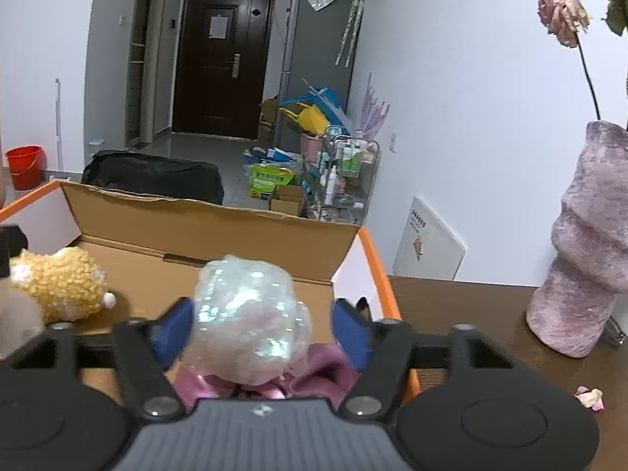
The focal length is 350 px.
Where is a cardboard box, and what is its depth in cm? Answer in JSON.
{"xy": [287, 199], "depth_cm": 197.8}
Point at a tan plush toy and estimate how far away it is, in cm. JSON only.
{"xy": [66, 283], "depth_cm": 21.7}
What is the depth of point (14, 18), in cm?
182.5
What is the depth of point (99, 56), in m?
2.238
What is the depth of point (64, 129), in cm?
226.0
